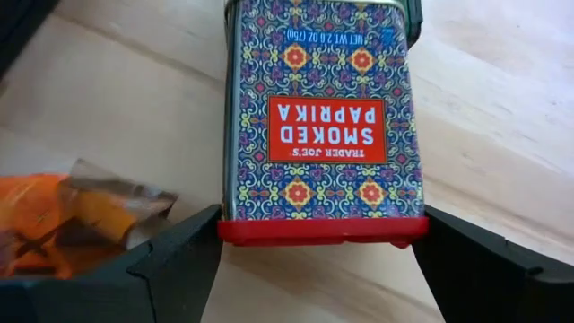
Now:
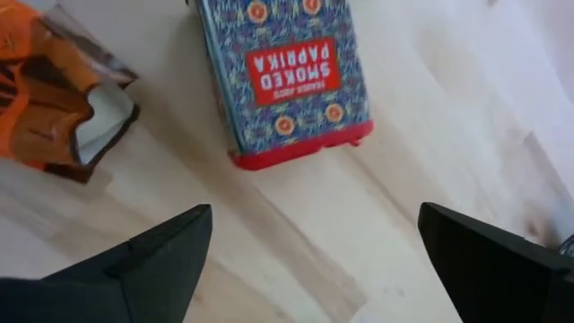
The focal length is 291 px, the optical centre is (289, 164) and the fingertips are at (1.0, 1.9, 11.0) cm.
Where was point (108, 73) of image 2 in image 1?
[144, 206]
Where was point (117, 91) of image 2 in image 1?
[159, 222]
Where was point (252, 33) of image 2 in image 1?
[283, 77]
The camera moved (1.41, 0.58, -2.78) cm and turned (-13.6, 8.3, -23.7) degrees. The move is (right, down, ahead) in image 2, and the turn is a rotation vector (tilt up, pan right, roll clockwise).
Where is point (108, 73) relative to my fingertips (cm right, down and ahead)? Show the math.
In image 1: (144, 206)
Lens distortion: small, but the parallax is too slight for a reliable depth
Estimated depth: about 10.8 cm
Right of the camera = (x - centre x) * depth / focal length = (108 - 289) * 10.8 / 291 = -6.7 cm
Down from the camera = (y - centre y) * depth / focal length = (73 - 164) * 10.8 / 291 = -3.4 cm
Offset = (right, down, depth) - fingertips = (-6.7, -3.4, 10.8) - (1.0, 1.9, 11.0) = (-7.7, -5.3, -0.2) cm
Would closing now pinch that exact spot? no
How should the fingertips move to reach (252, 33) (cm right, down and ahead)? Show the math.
In image 1: (283, 77)
Lens distortion: small
Without the rotation = (283, 77) rotated by (13.6, -8.3, 23.7) degrees = (294, -8)
Shift in x = 294 - 252 = 42 px
Pixels from centre = 294 - 289 = 5 px
Depth = (focal length * move right - pixels from centre * move ahead) / shift = (291 * 1.41 - 5 * (-2.78)) / 42 = (410.31 - (-13.9)) / 42 = 424.21 / 42 = 10.1 cm
Right of the camera = (x - centre x) * depth / focal length = (252 - 289) * 10.1 / 291 = -1.3 cm
Down from the camera = (y - centre y) * depth / focal length = (33 - 164) * 10.1 / 291 = -4.5 cm
Offset = (right, down, depth) - fingertips = (-1.3, -4.5, 10.1) - (1.0, 1.9, 11.0) = (-2.3, -6.4, -0.9) cm
Would closing now pinch that exact spot? no
